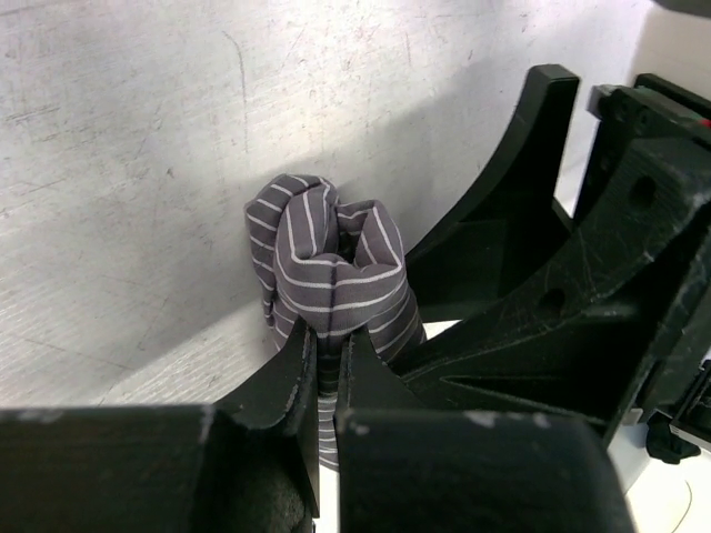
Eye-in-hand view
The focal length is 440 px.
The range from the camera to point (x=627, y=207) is 9.8 centimeters.
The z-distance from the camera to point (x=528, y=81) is 15.4 centimeters.
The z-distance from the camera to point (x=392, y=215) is 19.2 centimeters.
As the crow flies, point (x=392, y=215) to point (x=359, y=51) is 6.8 centimeters.
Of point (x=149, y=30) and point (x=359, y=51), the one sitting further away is point (x=359, y=51).
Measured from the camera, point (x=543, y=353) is 12.8 centimeters away.
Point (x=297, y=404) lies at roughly 7.6 centimeters from the camera.
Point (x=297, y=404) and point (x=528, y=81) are 14.0 centimeters apart.
